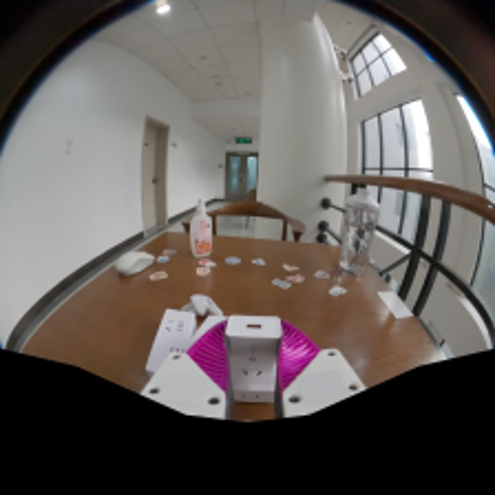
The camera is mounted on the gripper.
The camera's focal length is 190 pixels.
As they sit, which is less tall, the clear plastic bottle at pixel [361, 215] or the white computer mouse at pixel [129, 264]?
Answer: The white computer mouse.
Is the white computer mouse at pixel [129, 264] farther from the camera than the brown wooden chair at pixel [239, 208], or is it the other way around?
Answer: The brown wooden chair.
